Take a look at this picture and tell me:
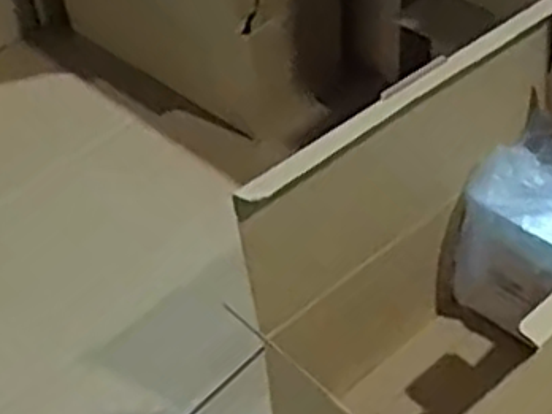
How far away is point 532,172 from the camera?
1.592 ft

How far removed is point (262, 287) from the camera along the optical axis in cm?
41.6

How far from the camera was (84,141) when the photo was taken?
2.227 ft

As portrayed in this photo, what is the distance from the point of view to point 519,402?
49.0cm

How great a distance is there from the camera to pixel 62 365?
21.40 inches

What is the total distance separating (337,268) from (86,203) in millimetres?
275

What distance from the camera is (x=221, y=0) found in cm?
61.3

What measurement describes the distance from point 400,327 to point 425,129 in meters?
0.129

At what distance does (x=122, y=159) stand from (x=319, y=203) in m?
0.294

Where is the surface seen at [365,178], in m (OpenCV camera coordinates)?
(0.043, -0.014, 0.433)

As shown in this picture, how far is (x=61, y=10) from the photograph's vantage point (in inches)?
30.83

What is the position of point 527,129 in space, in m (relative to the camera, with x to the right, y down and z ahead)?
(0.141, -0.043, 0.502)

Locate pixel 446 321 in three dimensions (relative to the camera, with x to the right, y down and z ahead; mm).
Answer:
(101, 67, 536)

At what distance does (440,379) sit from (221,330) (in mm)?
128

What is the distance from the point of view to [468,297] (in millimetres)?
526

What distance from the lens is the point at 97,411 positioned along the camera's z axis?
51.1 cm

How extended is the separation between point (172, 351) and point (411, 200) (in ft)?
0.550
